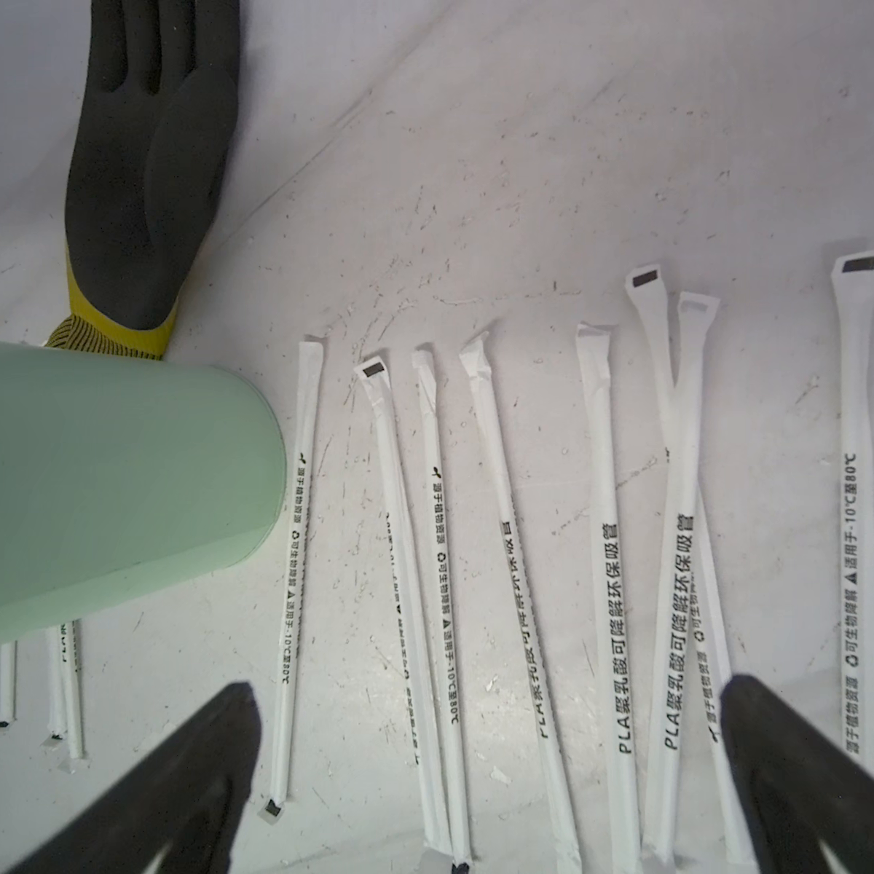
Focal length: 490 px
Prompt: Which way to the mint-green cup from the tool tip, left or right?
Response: left

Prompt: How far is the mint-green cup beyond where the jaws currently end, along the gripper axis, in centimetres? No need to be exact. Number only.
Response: 6

